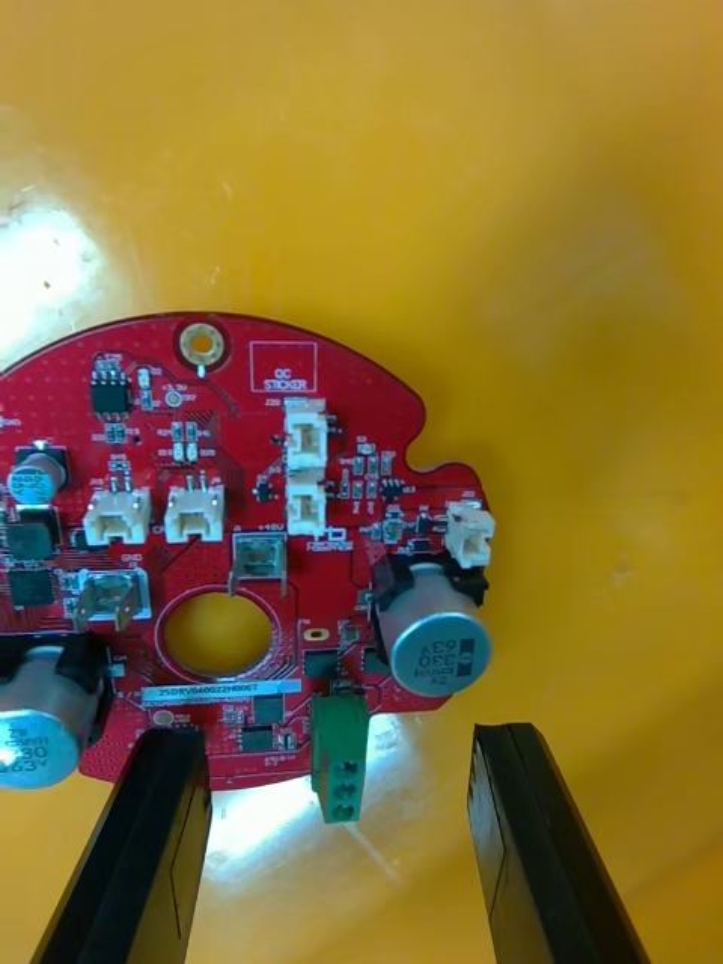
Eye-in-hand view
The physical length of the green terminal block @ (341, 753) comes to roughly 1.0 in.
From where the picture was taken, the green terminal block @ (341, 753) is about 4.0 in away.
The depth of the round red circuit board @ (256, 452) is 3.5 in.
